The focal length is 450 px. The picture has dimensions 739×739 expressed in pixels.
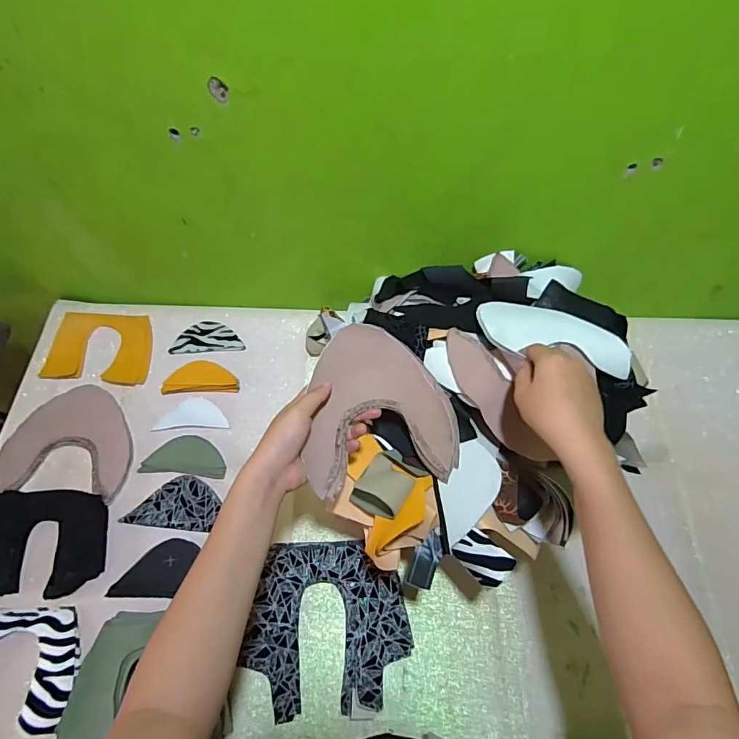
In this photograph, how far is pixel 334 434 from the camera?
0.459 meters

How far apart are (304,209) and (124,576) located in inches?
20.43

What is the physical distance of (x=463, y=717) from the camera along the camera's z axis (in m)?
0.475

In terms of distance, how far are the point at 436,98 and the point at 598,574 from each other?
1.551ft

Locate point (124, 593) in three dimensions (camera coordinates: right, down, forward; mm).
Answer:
(-305, 280, 536)

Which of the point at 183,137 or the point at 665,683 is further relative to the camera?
the point at 183,137

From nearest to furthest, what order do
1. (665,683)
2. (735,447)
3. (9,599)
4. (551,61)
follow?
(665,683)
(551,61)
(9,599)
(735,447)

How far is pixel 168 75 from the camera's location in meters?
0.475

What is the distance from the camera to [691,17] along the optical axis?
1.407 ft

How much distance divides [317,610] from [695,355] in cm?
66.6

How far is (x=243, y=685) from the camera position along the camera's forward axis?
18.98 inches

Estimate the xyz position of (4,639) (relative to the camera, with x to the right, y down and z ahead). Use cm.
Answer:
(-43.0, 31.9, 49.9)

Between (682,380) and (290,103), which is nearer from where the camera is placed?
(290,103)

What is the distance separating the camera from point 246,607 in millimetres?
362

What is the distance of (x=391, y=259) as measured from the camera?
67.4 cm

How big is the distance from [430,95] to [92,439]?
0.604 metres

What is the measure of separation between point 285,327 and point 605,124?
0.480 meters

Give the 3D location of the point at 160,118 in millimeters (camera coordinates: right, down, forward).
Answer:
(-224, -265, 509)

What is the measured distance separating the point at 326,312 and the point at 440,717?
0.559 meters

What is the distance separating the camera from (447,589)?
54.6 centimetres

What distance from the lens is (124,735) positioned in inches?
10.66

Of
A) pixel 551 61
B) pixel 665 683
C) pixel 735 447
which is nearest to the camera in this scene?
pixel 665 683

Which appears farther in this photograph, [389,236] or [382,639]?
[389,236]
